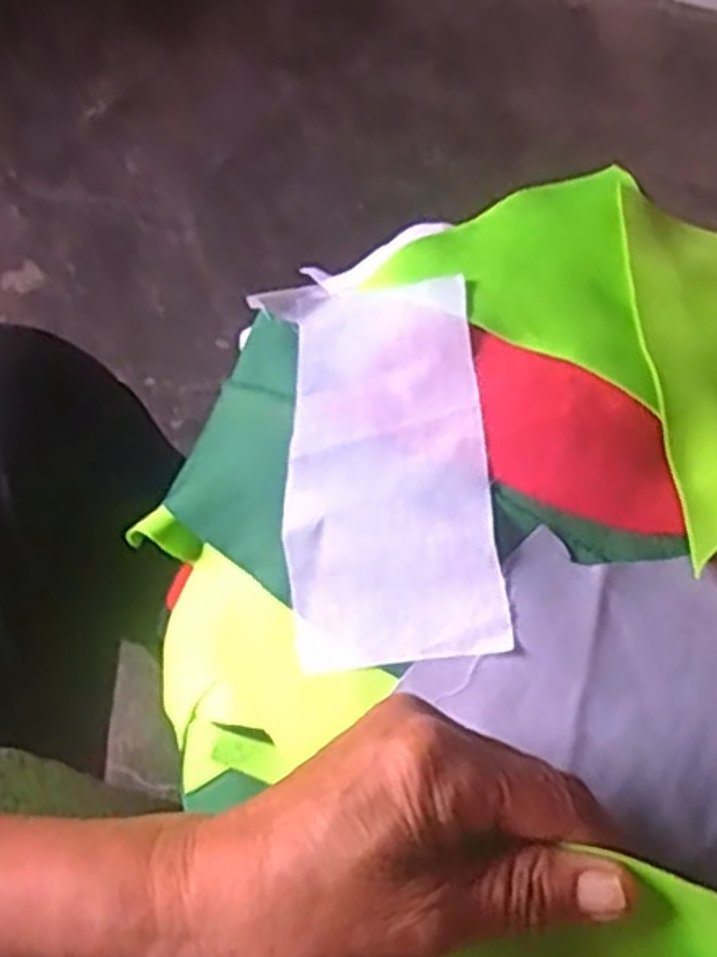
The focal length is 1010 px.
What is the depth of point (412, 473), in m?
0.387
